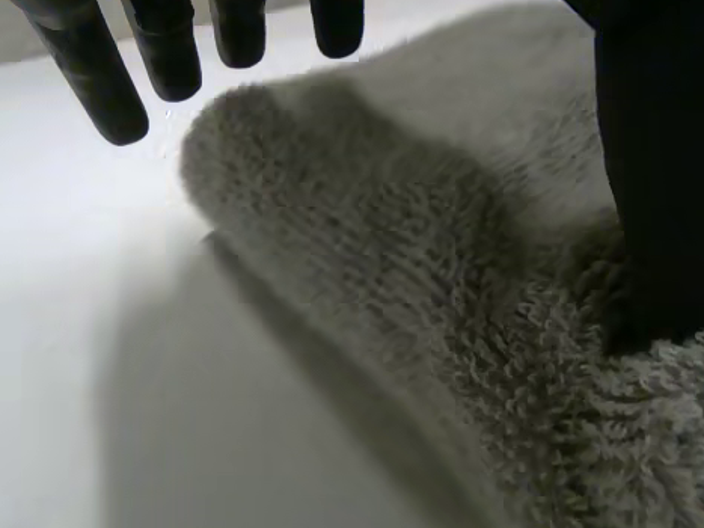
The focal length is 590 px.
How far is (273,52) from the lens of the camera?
1.796 ft

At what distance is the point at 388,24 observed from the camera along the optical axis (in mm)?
581

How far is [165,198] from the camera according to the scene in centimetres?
37.9

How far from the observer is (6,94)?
0.517m
